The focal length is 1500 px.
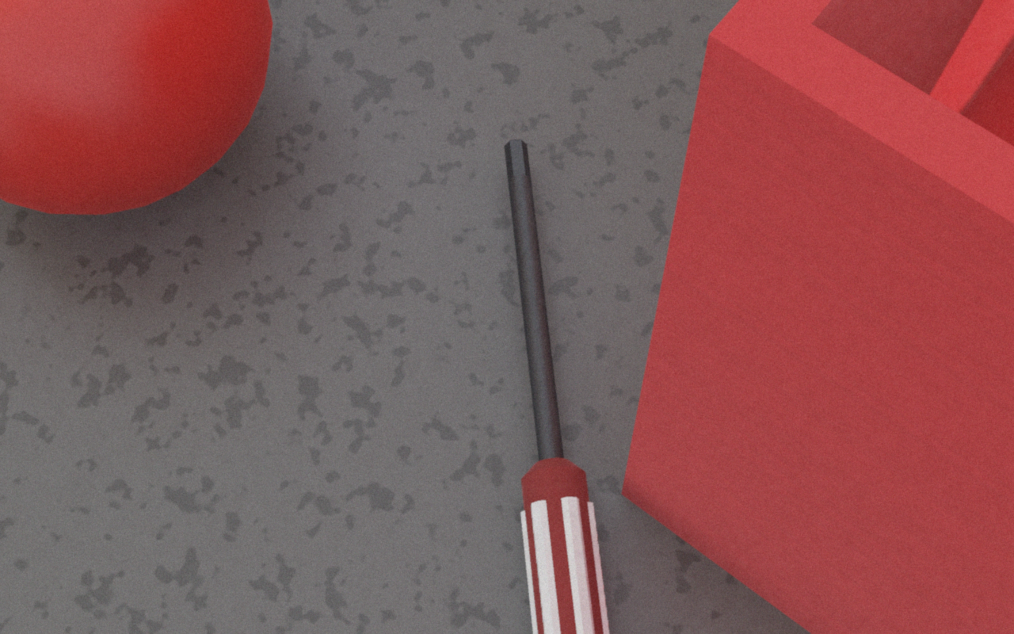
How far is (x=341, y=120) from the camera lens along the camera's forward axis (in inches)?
14.51

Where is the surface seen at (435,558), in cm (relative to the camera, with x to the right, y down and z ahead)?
(-1.5, 5.2, 32.2)

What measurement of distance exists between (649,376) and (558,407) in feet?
0.213

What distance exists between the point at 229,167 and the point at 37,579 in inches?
4.20

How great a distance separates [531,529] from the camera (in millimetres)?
313

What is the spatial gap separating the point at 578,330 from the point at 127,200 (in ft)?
0.342

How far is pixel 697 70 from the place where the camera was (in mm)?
374

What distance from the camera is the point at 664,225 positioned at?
1.167 ft

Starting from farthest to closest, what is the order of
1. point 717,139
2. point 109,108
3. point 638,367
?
point 638,367
point 109,108
point 717,139

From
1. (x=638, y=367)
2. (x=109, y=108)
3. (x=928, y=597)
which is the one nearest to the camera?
(x=928, y=597)

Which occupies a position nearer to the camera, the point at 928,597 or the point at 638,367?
the point at 928,597

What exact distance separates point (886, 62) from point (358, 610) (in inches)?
6.32

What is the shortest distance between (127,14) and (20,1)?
0.066 feet

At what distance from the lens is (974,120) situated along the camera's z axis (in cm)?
36.3

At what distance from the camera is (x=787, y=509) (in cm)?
27.0

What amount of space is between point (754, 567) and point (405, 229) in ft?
0.375

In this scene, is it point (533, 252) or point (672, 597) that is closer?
point (672, 597)

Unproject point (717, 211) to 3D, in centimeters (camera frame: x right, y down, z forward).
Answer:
(2.9, -1.4, 20.4)

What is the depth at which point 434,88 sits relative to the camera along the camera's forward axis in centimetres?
37.2

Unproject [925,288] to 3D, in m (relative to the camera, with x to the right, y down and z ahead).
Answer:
(0.051, -0.004, 0.184)

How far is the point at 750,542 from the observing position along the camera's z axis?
29.7cm

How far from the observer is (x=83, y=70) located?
297mm
